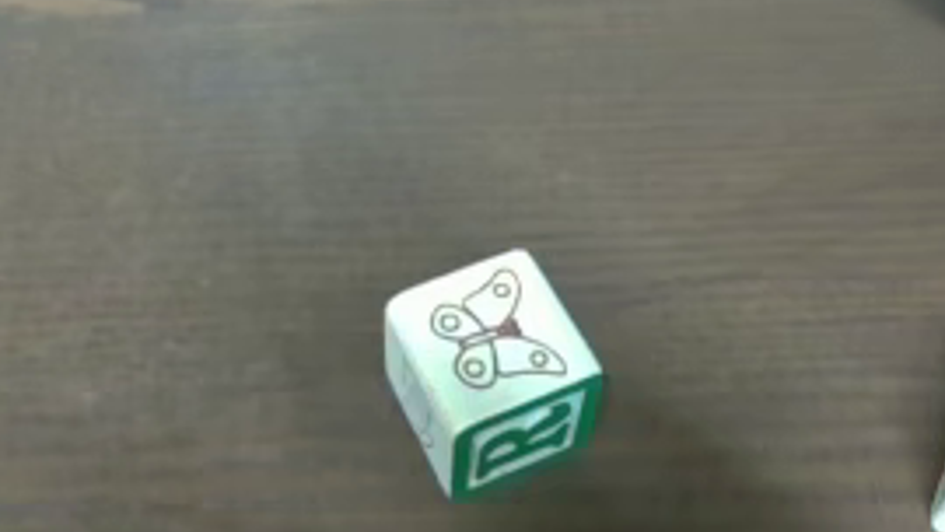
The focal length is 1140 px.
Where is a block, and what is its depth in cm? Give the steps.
Position in the image: (491, 362)
Edge pixels: (446, 278), (540, 466)
Span in the image = sqrt((540 - 446)**2 + (466 - 278)**2) = 210 px
Real span ~ 3.9 cm
Distance from the camera = focal length * real span / span in the image = 1140 * 3.9 / 210 = 21.2 cm
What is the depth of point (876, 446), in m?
0.224
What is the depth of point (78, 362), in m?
0.235
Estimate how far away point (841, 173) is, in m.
0.266
